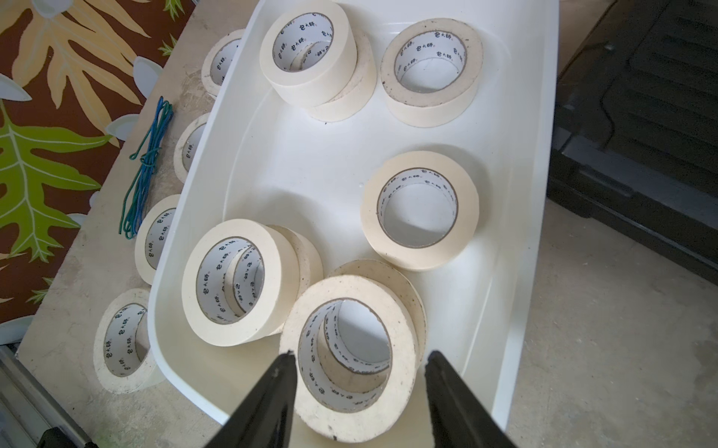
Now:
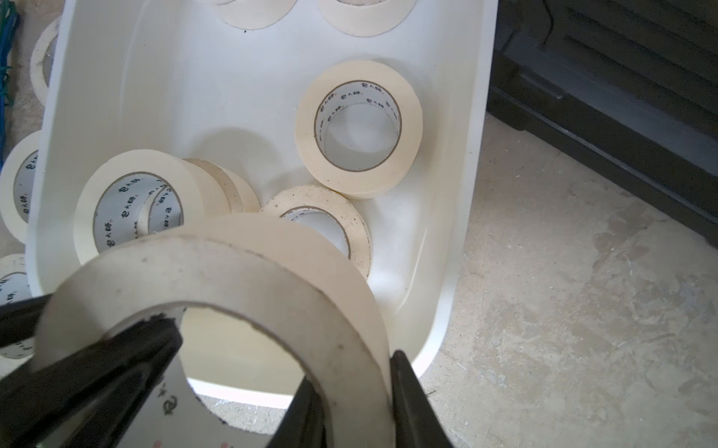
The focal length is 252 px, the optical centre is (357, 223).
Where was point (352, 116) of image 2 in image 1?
[411, 194]
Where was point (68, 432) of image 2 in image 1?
moved
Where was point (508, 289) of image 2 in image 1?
[579, 391]
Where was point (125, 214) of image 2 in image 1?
[218, 267]
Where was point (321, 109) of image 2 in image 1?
[384, 190]
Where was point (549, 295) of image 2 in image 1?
[635, 407]
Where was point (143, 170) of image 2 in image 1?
[239, 235]
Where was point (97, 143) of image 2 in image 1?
[209, 210]
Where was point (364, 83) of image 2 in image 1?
[423, 170]
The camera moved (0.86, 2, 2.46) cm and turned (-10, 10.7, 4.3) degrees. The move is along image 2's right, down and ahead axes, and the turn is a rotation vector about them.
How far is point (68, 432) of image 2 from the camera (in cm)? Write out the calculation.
In image 1: it moved, so can't triangulate
Depth by eye: about 7.5 cm
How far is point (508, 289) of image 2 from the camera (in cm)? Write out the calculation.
In image 1: (579, 391)
Lens distortion: small, but non-square pixels can throw off triangulation
Depth by eye: about 24.8 cm
